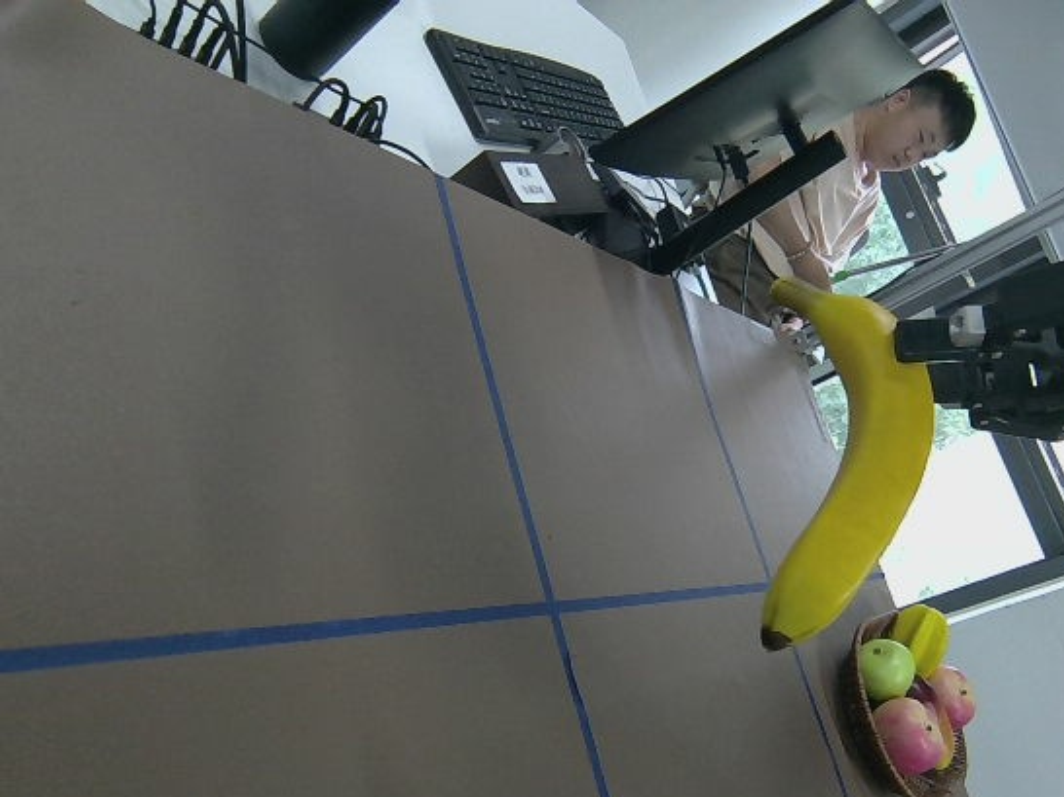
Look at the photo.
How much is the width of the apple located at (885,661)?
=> 5.9 cm
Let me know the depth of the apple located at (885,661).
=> 104.8 cm
